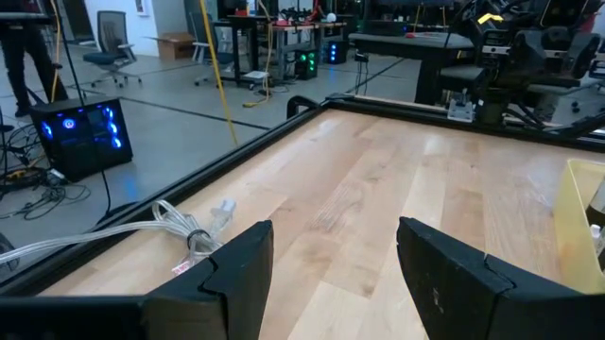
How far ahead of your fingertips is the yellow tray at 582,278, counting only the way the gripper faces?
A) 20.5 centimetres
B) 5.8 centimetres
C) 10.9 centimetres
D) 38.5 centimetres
C
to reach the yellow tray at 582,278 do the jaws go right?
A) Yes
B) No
A
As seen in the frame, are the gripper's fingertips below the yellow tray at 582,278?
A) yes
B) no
B
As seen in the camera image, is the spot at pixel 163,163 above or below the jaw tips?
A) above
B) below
A
